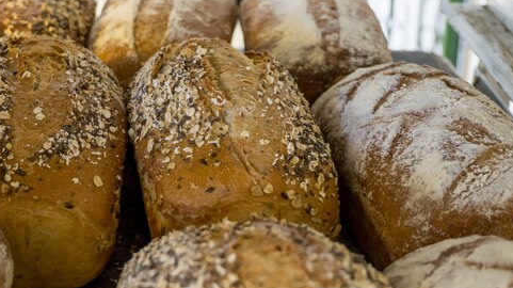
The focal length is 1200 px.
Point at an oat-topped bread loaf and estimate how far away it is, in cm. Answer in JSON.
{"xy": [36, 153], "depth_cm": 81.6}
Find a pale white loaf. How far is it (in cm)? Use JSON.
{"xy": [313, 28], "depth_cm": 99.9}
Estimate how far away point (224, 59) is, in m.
0.865
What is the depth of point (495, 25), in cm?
99.2
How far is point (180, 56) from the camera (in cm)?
87.7
